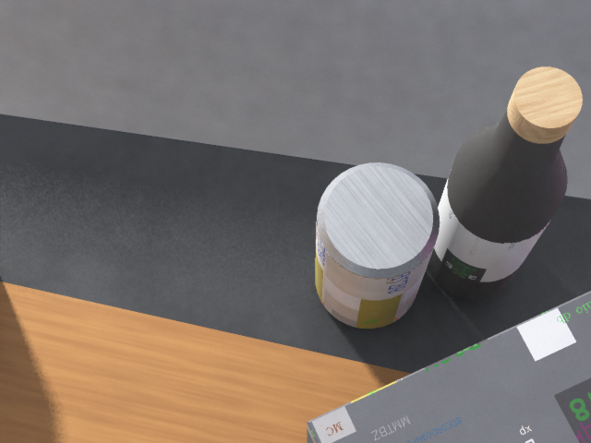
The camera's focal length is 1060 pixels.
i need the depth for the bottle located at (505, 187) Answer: 52.0 cm
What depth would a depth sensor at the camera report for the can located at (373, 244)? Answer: 55.8 cm
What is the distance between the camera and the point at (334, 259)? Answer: 55.9 cm
